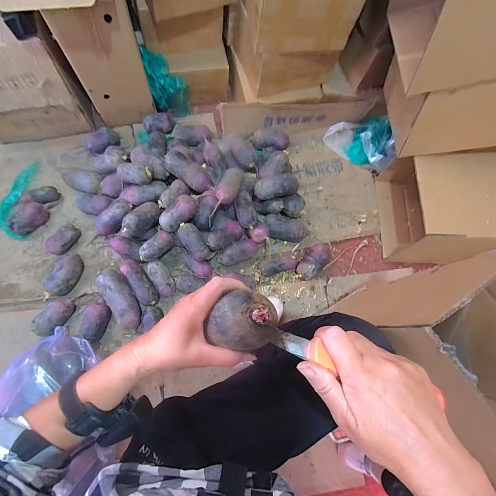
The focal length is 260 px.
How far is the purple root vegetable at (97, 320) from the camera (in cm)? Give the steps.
Edges: (102, 301), (86, 340)
Physical span ~ 12.4 cm
Span in the image = sqrt((102 - 86)**2 + (340 - 301)**2) = 42 px
Depth = focal length * physical span / span in the image = 260 * 12.4 / 42 = 76.8 cm
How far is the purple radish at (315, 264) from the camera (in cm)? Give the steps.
Edges: (329, 244), (300, 278)
Physical span ~ 14.1 cm
Span in the image = sqrt((329 - 300)**2 + (278 - 244)**2) = 45 px
Depth = focal length * physical span / span in the image = 260 * 14.1 / 45 = 81.5 cm
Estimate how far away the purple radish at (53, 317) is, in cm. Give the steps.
Edges: (70, 299), (36, 335)
Physical span ~ 14.3 cm
Span in the image = sqrt((70 - 36)**2 + (335 - 299)**2) = 50 px
Depth = focal length * physical span / span in the image = 260 * 14.3 / 50 = 74.4 cm
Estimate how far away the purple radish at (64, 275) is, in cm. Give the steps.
Edges: (77, 254), (48, 297)
Physical span ~ 15.8 cm
Span in the image = sqrt((77 - 48)**2 + (297 - 254)**2) = 52 px
Depth = focal length * physical span / span in the image = 260 * 15.8 / 52 = 79.0 cm
